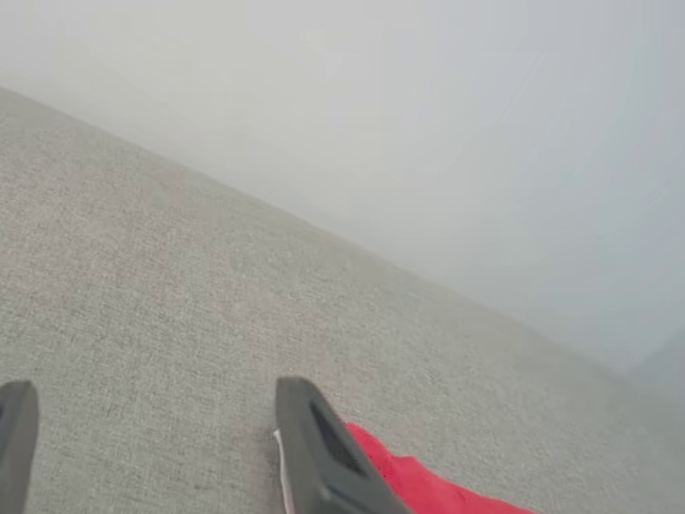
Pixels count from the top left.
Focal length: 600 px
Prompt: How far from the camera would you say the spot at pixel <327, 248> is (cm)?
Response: 45.8 centimetres

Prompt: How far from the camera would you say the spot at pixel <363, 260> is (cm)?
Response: 47.2 centimetres

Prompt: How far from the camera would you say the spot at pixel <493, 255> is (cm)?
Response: 78.6 centimetres

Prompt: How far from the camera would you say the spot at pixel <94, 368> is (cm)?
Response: 24.6 centimetres

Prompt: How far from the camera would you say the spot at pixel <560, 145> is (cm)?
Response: 71.6 centimetres

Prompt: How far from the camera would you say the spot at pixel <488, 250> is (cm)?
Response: 78.1 centimetres

